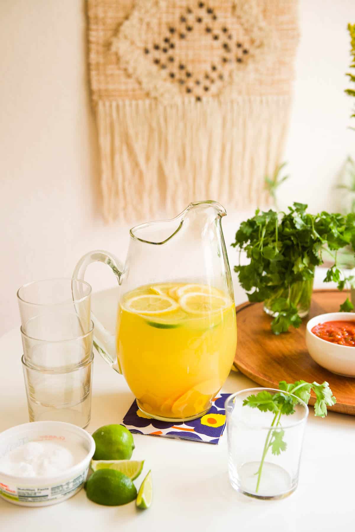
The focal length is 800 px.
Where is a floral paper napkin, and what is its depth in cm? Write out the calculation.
Pixel: (184, 429)
Edges: (123, 424), (224, 422)
Size in the image = √((224 - 123)² + (424 - 422)²) = 101 px
Actual size ≈ 11.0 cm
Distance from the camera = focal length · actual size / size in the image = 800 · 11.0 / 101 = 87.1 cm
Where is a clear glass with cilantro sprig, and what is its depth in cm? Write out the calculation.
Pixel: (270, 437)
Edges: (245, 494), (299, 380)
Size in the image = √((299 - 245)² + (494 - 380)²) = 126 px
Actual size ≈ 12.1 cm
Distance from the camera = focal length · actual size / size in the image = 800 · 12.1 / 126 = 76.8 cm
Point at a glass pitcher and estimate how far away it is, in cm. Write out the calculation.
Pixel: (172, 314)
Edges: (167, 421), (178, 215)
Size in the image = √((178 - 167)² + (421 - 215)²) = 206 px
Actual size ≈ 22.2 cm
Distance from the camera = focal length · actual size / size in the image = 800 · 22.2 / 206 = 86.2 cm
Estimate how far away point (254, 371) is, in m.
0.972
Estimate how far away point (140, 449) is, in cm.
83.0
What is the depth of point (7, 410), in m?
0.900
